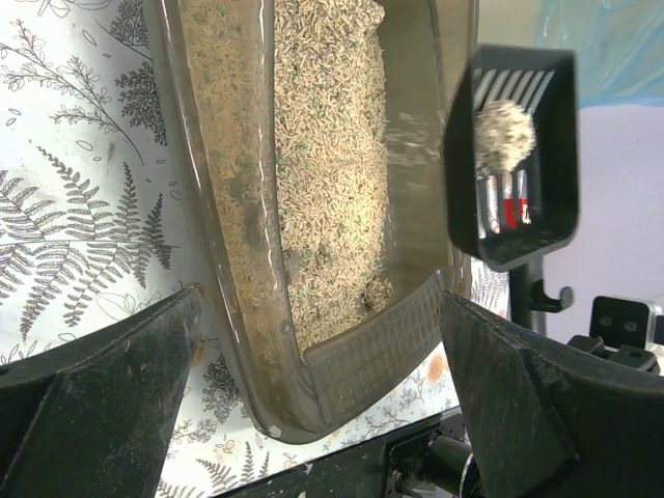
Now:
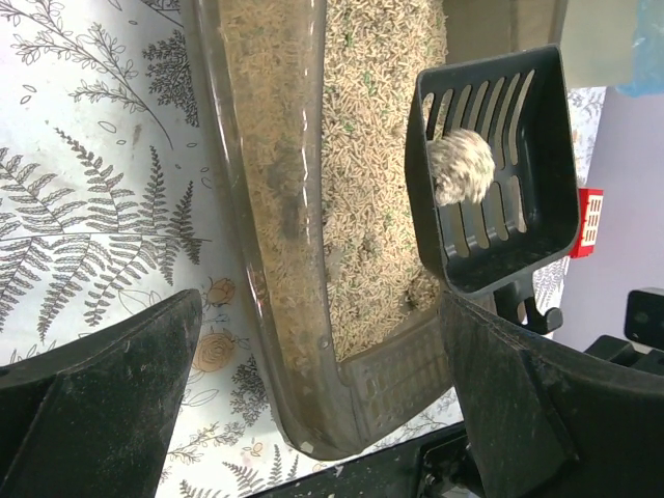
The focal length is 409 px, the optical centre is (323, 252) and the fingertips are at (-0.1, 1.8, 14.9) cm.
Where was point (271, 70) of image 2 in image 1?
[230, 95]
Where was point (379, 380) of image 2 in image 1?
[338, 367]
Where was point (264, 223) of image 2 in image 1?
[229, 230]
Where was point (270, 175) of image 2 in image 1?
[232, 186]
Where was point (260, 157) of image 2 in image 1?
[223, 170]
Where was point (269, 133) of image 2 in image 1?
[230, 149]
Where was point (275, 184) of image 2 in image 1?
[237, 194]
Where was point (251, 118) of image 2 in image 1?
[214, 137]
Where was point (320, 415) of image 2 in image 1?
[286, 398]
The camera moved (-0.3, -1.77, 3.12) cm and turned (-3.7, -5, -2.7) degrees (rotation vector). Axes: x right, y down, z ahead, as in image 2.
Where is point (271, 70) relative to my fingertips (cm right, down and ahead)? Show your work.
Match in image 1: (230, 95)
Lens distortion: small
Corrected for the turn = (230, 95) rotated by (3.7, 5, 2.7) degrees = (273, 63)
Parallax in y = 63 − 70 = -7 px, too small to triangulate
Depth by eye ≈ 15.8 cm
Right of the camera = (x − centre x) × depth / focal length = (271 − 323) × 15.8 / 409 = -2.0 cm
Down from the camera = (y − centre y) × depth / focal length = (70 − 252) × 15.8 / 409 = -7.0 cm
Offset = (right, down, depth) − fingertips = (-2.0, -7.0, 15.8) − (-0.1, 1.8, 14.9) = (-1.9, -8.8, 0.9) cm
Between the fingers? no
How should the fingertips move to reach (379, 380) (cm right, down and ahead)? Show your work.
Match in image 1: (338, 367)
Lens distortion: small
Corrected for the turn = (338, 367) rotated by (3.7, 5, 2.7) degrees = (369, 341)
Parallax in y = 341 − 380 = -39 px
Pixels from centre = 341 − 252 = 89 px
Depth = (focal length × move down − pixels from centre × move ahead) / parallax = (409 × (-1.77) − 89 × 3.12) / (-39) = (-723.93 − 277.68) / (-39) = -1001.61 / (-39) = 25.7 cm
Right of the camera = (x − centre x) × depth / focal length = (379 − 323) × 25.7 / 409 = 3.5 cm
Down from the camera = (y − centre y) × depth / focal length = (380 − 252) × 25.7 / 409 = 8.0 cm
Offset = (right, down, depth) − fingertips = (3.5, 8.0, 25.7) − (-0.1, 1.8, 14.9) = (3.6, 6.2, 10.8) cm
Between the fingers? no
